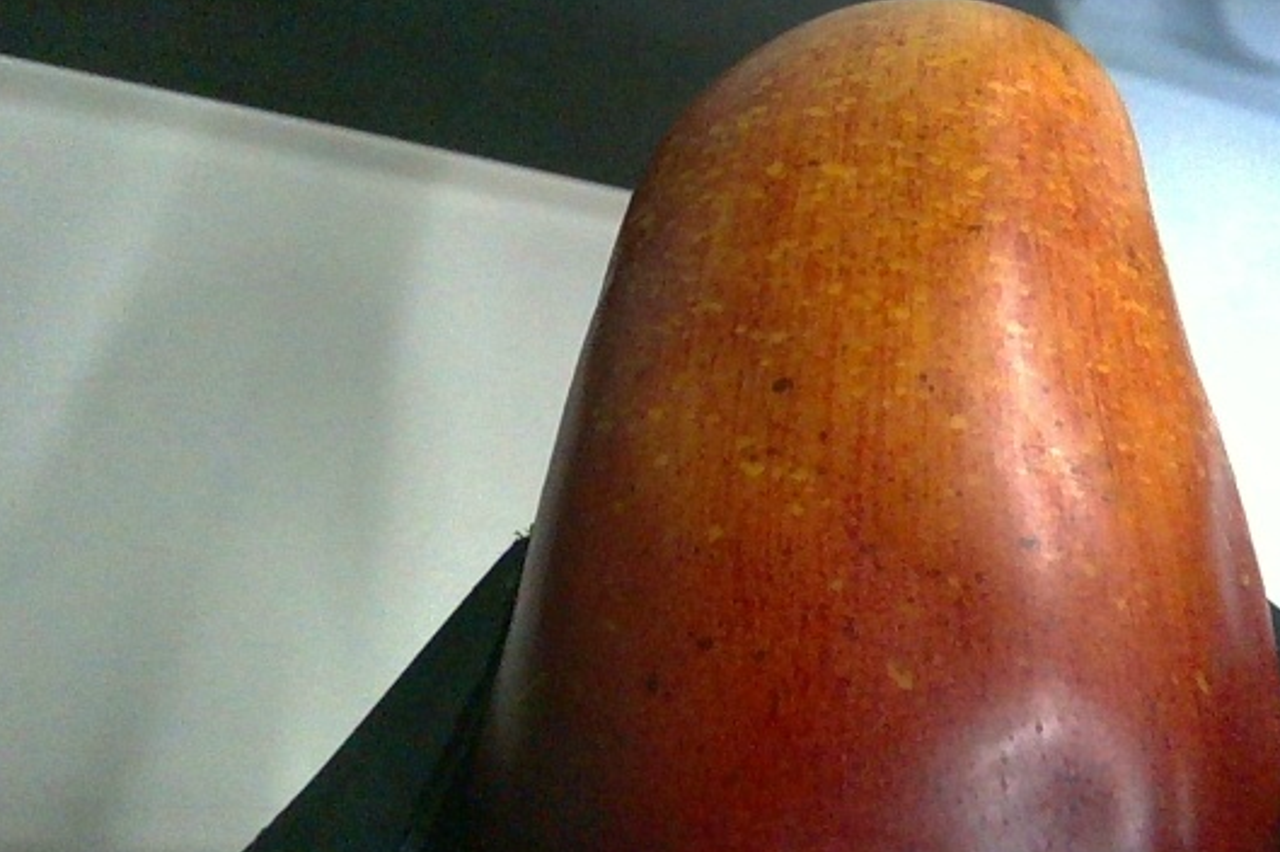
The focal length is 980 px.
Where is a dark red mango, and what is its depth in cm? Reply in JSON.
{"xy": [894, 533], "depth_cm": 6.0}
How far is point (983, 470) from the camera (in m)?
0.062
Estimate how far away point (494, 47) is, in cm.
37.0
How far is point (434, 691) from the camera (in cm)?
7.5
